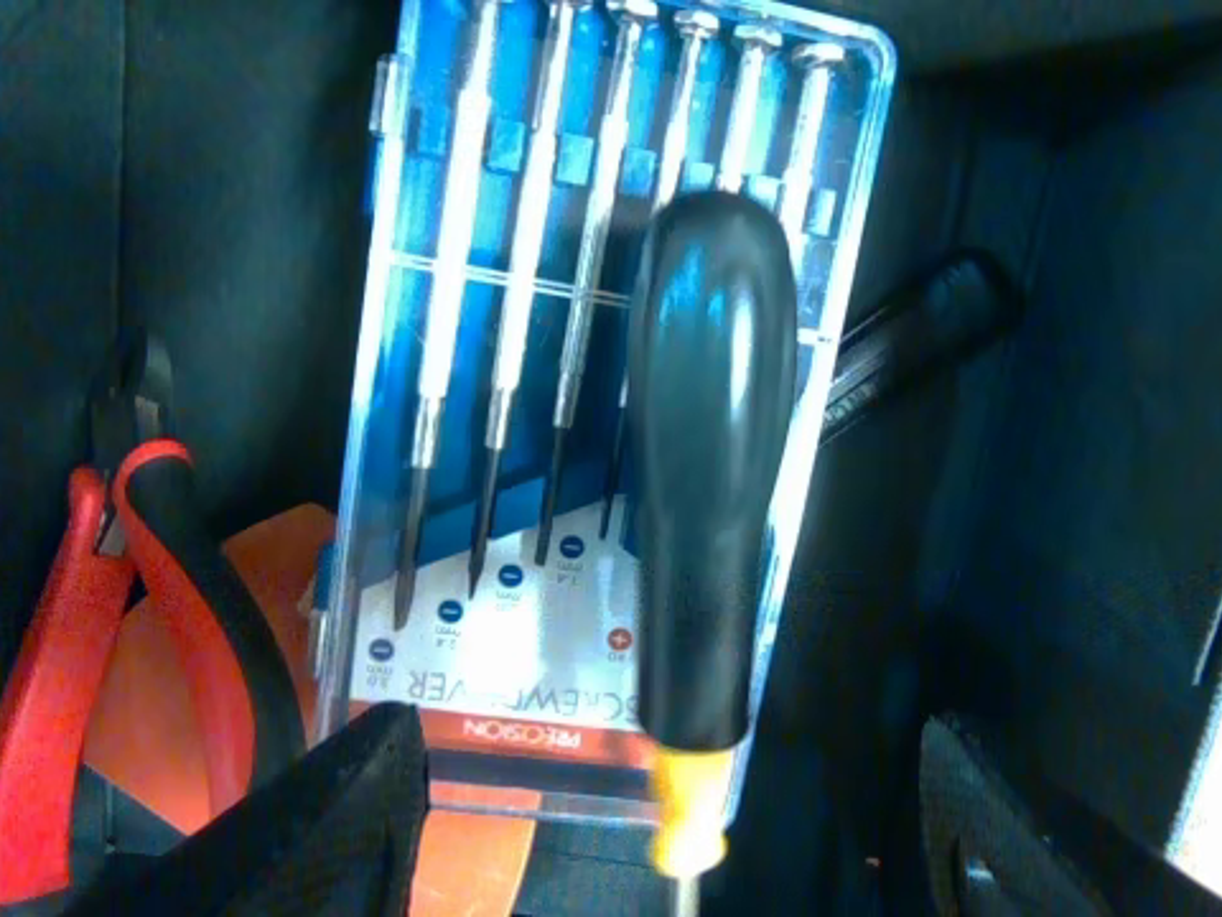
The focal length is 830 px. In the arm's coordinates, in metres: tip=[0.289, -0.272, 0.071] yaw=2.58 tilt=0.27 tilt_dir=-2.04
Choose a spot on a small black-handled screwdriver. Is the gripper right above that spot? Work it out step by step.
Small black-handled screwdriver: pixel (711, 309)
Where the gripper would land: (685, 553)
Error right in the image ≈ 0.004 m
Error up in the image ≈ 0.051 m
Image right, in the arm's axes = (cos(yaw), sin(yaw)) = (cos(2.58), sin(2.58)) = (-0.846, 0.533)
Image up, in the arm's axes = (-sin(yaw), cos(yaw)) = (-0.533, -0.846)
Move = error right * image right + error up * image up = 0.004 * (-0.846, 0.533) + 0.051 * (-0.533, -0.846) = (-0.031, -0.041) m
Target = tip + move = (0.289, -0.272) + (-0.031, -0.041) = (0.258, -0.313) m
Distance to move = sqrt((-0.031)^2 + (-0.041)^2) = 0.051 m
Lined up (within 0.02 m)? 0.051 >= 0.02, so no
